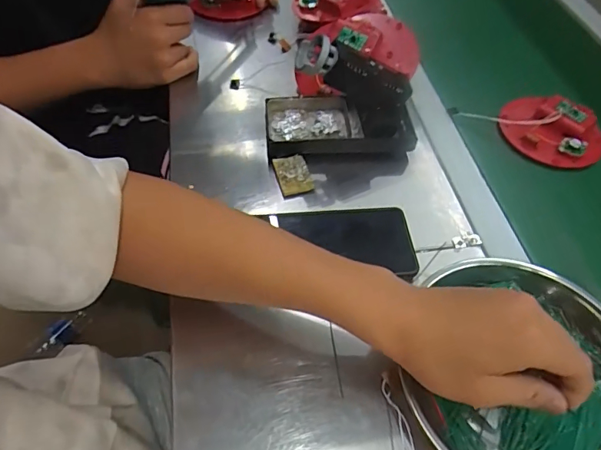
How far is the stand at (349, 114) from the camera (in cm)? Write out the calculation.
Endpoints: (265, 99), (408, 98)
Physical size ≈ 15.3 cm
Apparent size = √((408 - 265)² + (99 - 98)²) = 143 px
Focal length ≈ 450 px
Depth = focal length × physical size / apparent size = 450 × 15.3 / 143 = 48.1 cm
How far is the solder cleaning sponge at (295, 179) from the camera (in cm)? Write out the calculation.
Endpoints: (287, 157), (299, 194)
Physical size ≈ 4.3 cm
Apparent size = √((299 - 287)² + (194 - 157)²) = 39 px
Depth = focal length × physical size / apparent size = 450 × 4.3 / 39 = 49.6 cm
